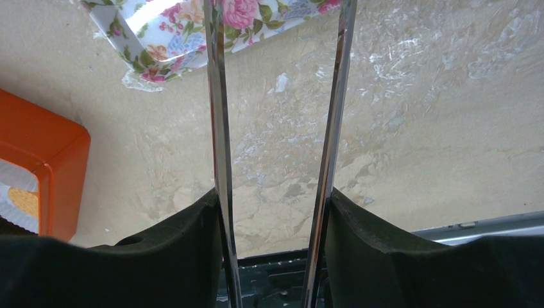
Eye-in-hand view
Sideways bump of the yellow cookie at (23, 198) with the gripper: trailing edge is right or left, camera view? right
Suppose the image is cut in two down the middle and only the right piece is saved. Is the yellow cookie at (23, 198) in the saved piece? no
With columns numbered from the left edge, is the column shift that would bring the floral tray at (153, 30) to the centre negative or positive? positive
